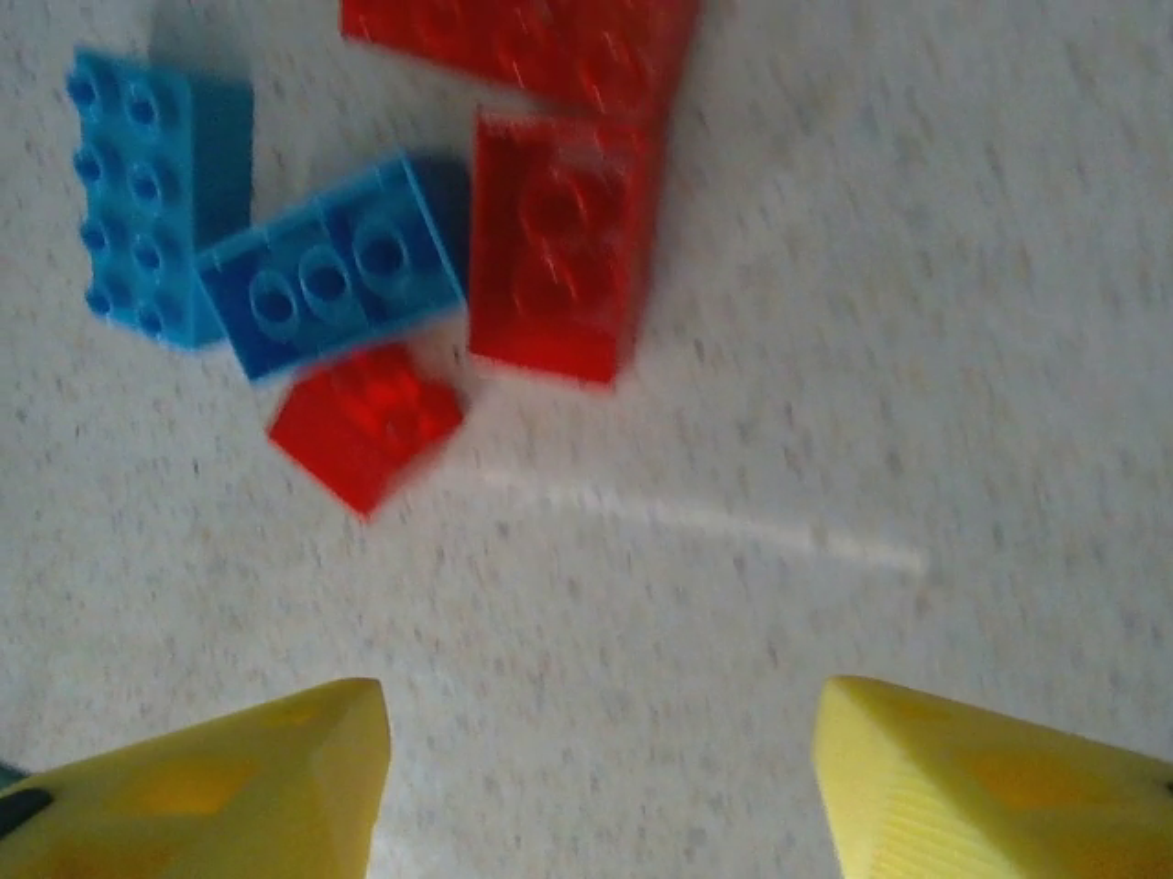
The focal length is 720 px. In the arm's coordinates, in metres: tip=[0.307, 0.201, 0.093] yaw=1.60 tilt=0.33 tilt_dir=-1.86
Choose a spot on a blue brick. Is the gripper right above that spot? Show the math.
Blue brick: pixel (165, 156)
Going straight down, the gripper lands at: (708, 474)
Gap right in the image ≈ -0.120 m
Gap up in the image ≈ 0.072 m
Image right, in the arm's axes = (cos(yaw), sin(yaw)) = (cos(1.60), sin(1.60)) = (-0.029, 1.000)
Image up, in the arm's axes = (-sin(yaw), cos(yaw)) = (-1.000, -0.029)
Move = gap right × image right + gap up × image up = -0.120 × (-0.029, 1.000) + 0.072 × (-1.000, -0.029) = (-0.069, -0.122) m
Target = tip + move = (0.307, 0.201) + (-0.069, -0.122) = (0.238, 0.079) m
Length of the move = √((-0.069)² + (-0.122)²) = 0.140 m
Lined up (within 0.02 m)? 0.140 ≥ 0.02, so no
